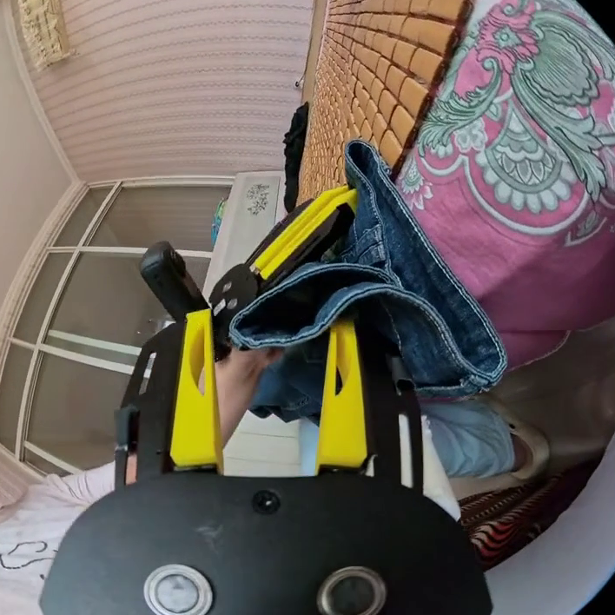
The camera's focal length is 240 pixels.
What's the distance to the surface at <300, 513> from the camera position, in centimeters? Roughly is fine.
around 4 centimeters

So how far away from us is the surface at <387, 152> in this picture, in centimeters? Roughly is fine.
around 24 centimeters

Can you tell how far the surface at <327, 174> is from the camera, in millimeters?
around 559 millimeters

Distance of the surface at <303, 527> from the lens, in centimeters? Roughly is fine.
around 4 centimeters

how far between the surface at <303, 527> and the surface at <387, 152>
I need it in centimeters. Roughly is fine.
around 31 centimeters

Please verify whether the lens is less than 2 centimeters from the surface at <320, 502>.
nope

